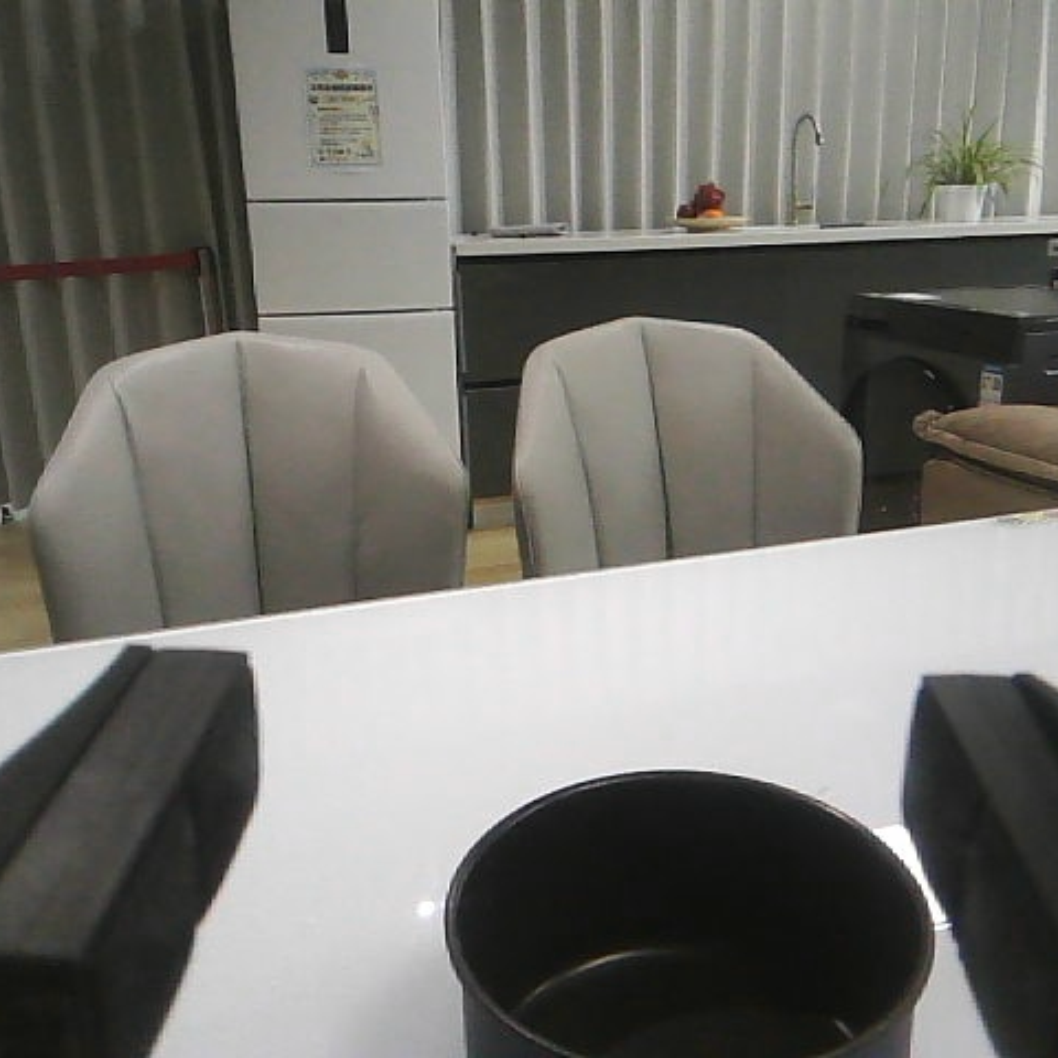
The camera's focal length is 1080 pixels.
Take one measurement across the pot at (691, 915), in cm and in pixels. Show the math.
Physical span ≈ 16.3 cm
Edges: (446, 914), (929, 914)
Span in the image = 929 - 446 = 483 px
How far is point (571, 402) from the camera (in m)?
1.397
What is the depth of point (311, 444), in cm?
132.9
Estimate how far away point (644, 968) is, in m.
0.465
